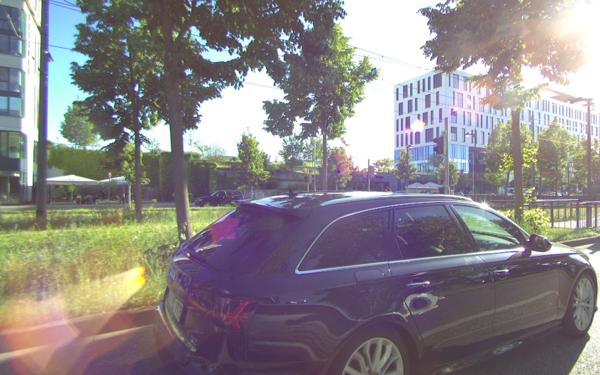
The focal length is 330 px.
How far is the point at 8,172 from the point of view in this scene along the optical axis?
32174mm

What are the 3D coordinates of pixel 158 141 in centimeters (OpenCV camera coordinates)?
(-2792, -874, 6484)

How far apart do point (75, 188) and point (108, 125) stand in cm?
3424

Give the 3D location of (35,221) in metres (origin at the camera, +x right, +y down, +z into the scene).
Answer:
(-9.36, 1.14, 11.70)

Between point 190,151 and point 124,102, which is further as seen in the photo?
point 190,151

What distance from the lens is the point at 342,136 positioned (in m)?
20.6

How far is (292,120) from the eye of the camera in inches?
750

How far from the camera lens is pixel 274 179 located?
47.8 m

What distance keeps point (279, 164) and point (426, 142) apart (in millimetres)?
31477

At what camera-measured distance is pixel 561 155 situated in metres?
32.8

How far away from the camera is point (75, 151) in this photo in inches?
1737

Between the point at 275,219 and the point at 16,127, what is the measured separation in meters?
41.0

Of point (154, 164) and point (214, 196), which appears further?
point (154, 164)

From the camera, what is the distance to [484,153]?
1209 inches

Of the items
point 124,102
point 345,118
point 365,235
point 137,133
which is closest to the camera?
point 365,235

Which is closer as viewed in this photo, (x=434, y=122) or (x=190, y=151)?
(x=190, y=151)

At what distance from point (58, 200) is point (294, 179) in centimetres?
2974

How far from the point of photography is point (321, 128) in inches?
777

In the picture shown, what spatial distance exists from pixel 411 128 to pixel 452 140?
360 inches

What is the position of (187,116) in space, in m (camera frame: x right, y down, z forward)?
(-5.10, -3.11, 14.84)

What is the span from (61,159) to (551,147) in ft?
190

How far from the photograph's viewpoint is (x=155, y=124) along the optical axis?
58.1 feet

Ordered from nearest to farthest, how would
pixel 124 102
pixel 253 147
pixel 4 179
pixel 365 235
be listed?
pixel 365 235 < pixel 124 102 < pixel 253 147 < pixel 4 179
